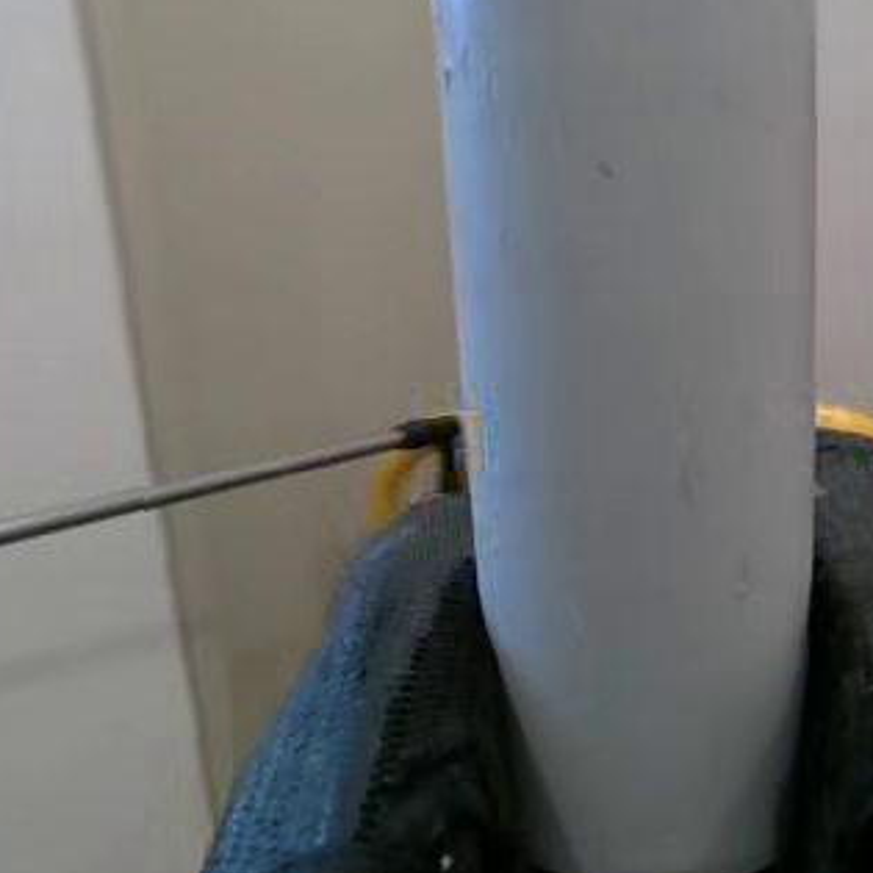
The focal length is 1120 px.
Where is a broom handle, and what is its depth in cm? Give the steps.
Location: (636, 292)
Opposite edges: (458, 325), (813, 325)
Size in the image = 813 − 458 = 355 px
Actual size ≈ 2.1 cm
Distance = focal length × actual size ÷ size in the image = 1120 × 2.1 ÷ 355 = 6.6 cm
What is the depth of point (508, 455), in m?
0.067
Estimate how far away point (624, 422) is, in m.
0.063
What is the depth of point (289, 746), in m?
0.062
